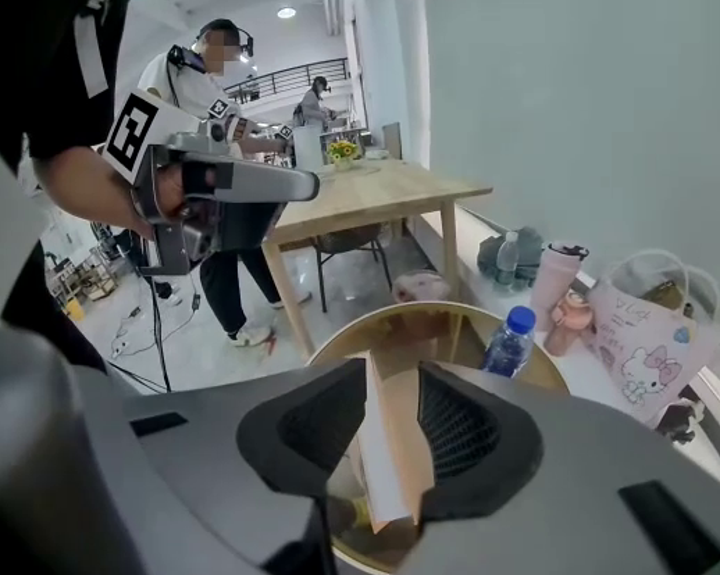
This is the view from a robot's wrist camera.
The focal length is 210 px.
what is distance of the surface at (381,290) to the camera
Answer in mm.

1439 millimetres.

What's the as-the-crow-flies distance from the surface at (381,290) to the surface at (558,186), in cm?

115.0 centimetres.

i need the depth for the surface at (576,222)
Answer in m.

0.421 metres.

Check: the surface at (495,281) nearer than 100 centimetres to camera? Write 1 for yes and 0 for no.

1

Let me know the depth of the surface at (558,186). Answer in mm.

443 millimetres.

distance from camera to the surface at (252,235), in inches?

7.4 inches.

